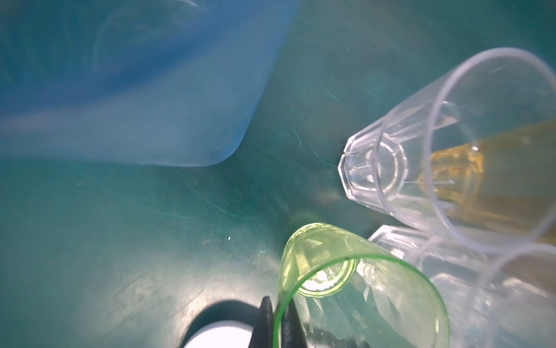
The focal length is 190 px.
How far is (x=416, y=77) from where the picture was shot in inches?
6.99

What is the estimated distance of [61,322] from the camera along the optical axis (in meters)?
0.136

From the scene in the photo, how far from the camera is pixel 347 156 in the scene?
163 millimetres

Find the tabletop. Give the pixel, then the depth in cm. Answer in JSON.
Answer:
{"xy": [150, 225], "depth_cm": 14.3}

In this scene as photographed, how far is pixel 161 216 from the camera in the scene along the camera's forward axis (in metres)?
0.144

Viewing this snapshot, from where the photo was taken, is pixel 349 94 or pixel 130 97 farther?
pixel 349 94

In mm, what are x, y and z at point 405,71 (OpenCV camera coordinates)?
(118, -100, 175)

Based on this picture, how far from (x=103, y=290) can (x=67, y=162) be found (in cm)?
8.7

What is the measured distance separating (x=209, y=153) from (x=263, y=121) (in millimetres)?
48

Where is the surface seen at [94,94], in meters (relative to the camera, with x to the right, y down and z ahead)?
(-0.123, -0.061, 0.132)

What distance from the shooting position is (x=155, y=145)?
5.53 inches

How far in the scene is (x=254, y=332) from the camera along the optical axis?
0.231ft

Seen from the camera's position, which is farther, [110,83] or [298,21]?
[298,21]

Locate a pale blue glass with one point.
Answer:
[135,90]

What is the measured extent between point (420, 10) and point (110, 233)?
308 mm

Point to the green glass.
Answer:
(345, 271)

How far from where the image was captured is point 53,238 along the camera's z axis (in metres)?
0.133

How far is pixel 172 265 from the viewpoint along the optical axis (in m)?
0.148

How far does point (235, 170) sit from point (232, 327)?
4.56 inches
